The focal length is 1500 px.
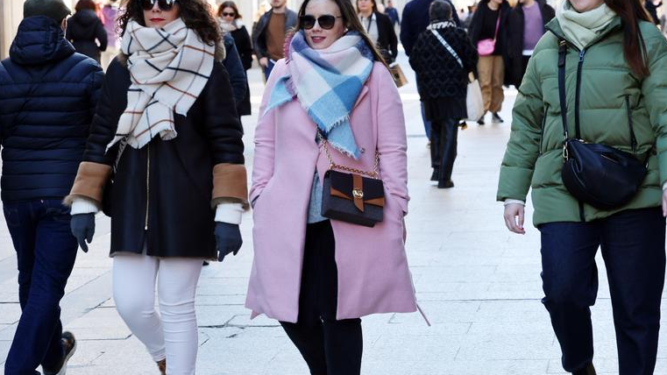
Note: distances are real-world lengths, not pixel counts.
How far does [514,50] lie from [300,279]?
44.0 feet

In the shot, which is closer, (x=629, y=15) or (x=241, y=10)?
(x=629, y=15)

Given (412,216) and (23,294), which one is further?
(412,216)

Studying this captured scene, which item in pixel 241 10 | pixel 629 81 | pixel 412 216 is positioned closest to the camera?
pixel 629 81

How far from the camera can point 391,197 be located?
495 cm

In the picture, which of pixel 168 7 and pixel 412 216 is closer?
pixel 168 7

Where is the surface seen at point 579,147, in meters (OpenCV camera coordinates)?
(0.77, -0.12, 4.67)

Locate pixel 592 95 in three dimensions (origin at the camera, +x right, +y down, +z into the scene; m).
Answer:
(0.81, -0.29, 4.71)

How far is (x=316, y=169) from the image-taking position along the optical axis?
495 centimetres

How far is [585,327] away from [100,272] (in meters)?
4.39

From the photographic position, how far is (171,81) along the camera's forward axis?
5.14 m

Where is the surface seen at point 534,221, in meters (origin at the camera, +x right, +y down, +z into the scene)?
(0.65, 0.11, 4.89)

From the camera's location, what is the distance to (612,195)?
15.2 feet

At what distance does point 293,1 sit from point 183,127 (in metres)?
43.6

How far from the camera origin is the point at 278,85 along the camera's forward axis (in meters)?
5.08

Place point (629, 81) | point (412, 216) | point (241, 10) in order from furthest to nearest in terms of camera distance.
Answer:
point (241, 10) → point (412, 216) → point (629, 81)

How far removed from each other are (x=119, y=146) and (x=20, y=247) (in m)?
0.75

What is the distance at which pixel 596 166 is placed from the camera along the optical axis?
4.64 m

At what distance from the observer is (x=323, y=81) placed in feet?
16.2

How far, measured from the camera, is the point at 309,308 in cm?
497

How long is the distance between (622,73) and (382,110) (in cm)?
80

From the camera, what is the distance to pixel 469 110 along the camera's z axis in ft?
43.0

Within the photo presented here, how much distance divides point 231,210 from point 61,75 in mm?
983
